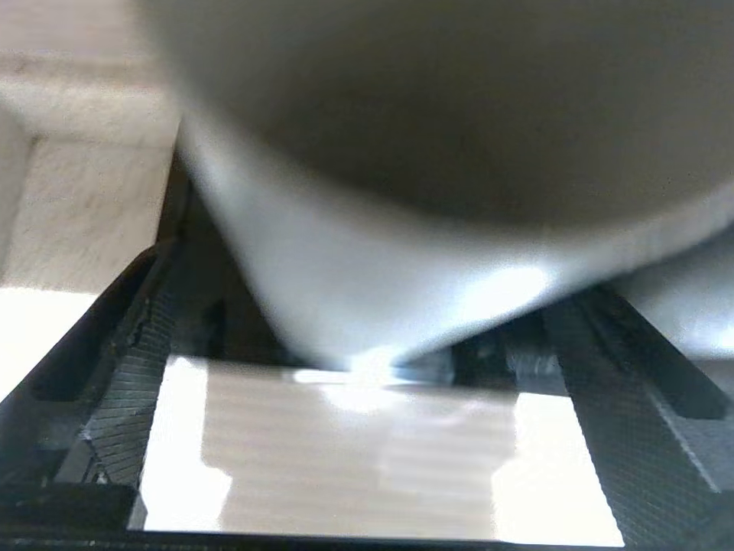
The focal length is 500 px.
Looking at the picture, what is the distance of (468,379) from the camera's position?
15.6 centimetres

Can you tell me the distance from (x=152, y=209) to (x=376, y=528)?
0.153m

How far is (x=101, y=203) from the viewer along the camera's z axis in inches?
8.02

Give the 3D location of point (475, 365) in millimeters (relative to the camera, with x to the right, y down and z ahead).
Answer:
(33, 28, 156)

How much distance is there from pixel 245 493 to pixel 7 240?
141mm

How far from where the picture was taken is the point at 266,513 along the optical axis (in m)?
0.172

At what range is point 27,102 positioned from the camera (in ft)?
0.608

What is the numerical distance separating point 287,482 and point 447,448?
0.186 feet

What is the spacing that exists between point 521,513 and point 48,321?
19.4 centimetres

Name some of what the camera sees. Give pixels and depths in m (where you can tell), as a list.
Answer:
- white panel [349,460]: 0.173 m
- grey cup [410,230]

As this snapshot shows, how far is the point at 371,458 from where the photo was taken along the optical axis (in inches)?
6.81

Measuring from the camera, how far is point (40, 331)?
19.1 cm

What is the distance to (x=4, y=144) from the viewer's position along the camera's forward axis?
18.8 centimetres

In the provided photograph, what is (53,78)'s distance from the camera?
0.177m

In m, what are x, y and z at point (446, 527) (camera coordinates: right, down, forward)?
(0.027, 0.086, 0.173)
